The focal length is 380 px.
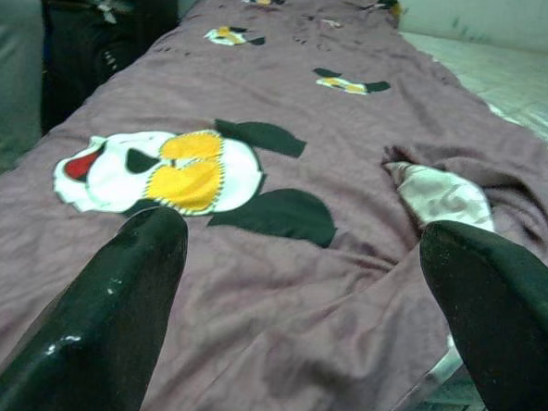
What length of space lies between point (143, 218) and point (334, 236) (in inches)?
8.22

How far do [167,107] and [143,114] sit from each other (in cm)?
3.7

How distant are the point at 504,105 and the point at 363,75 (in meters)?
0.290

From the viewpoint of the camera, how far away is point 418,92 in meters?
0.651

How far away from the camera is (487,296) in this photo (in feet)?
0.237

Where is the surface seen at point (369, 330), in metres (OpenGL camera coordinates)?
(0.045, -0.059, -0.177)

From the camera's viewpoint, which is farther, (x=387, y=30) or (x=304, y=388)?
(x=387, y=30)

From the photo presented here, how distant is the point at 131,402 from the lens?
7.1 cm

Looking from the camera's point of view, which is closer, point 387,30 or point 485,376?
point 485,376

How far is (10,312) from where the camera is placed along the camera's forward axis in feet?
0.643

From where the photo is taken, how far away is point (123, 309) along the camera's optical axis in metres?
0.063

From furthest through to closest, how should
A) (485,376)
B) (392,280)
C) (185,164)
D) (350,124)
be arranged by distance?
(350,124) → (185,164) → (392,280) → (485,376)

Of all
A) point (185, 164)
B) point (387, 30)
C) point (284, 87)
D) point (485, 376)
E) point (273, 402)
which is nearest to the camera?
point (485, 376)

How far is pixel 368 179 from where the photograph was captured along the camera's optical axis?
14.42 inches

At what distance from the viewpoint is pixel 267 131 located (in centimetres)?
43.5

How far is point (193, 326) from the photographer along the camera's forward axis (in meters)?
0.193

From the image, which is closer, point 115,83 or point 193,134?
point 193,134

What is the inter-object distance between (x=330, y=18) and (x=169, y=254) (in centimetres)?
116.7

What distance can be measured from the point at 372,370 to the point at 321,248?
11.5 cm

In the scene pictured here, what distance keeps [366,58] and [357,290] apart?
0.700m

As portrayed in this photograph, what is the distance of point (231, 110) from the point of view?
1.615 feet

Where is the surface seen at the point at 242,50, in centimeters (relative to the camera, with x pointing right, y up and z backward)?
(-6.2, 31.0, -75.3)

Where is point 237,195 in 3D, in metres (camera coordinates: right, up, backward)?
(-0.031, 0.008, -0.319)
